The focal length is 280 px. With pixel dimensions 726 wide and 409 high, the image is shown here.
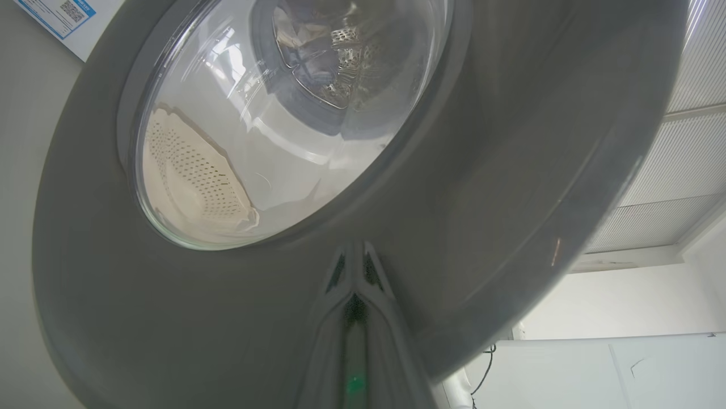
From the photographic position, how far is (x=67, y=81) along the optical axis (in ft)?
1.420

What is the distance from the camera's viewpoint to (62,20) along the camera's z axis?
15.02 inches
